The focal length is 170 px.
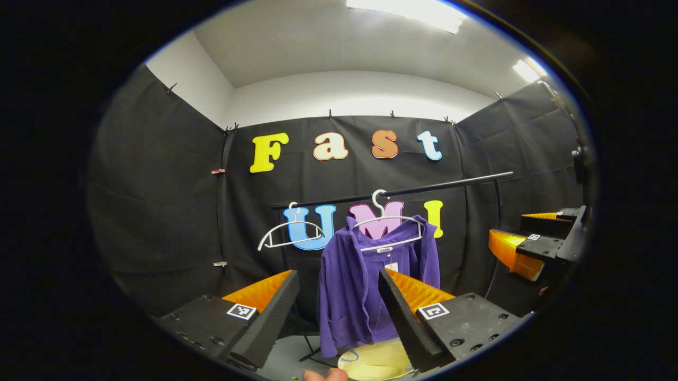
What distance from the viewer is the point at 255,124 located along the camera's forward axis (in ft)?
3.862

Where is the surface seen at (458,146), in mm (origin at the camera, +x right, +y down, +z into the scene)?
(1064, -436, 1162)

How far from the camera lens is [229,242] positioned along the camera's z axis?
0.945 metres

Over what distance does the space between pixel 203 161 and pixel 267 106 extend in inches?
40.49

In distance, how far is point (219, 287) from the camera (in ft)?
2.407

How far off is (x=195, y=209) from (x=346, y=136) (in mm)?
1144

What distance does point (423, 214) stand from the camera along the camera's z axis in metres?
1.026

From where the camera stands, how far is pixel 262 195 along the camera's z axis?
1035mm

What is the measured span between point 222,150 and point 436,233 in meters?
1.732

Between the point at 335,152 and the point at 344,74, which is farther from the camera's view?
the point at 344,74

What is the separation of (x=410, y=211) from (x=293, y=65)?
7.386ft

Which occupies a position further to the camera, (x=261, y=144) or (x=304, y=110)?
(x=304, y=110)

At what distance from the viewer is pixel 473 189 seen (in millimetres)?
1013

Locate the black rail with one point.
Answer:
(424, 188)

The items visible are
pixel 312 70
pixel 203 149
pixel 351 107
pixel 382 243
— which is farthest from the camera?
pixel 312 70

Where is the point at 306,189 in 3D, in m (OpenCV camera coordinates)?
(-0.198, -0.006, 1.056)

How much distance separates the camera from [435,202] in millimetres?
1041

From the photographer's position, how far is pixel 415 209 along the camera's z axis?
102.7cm
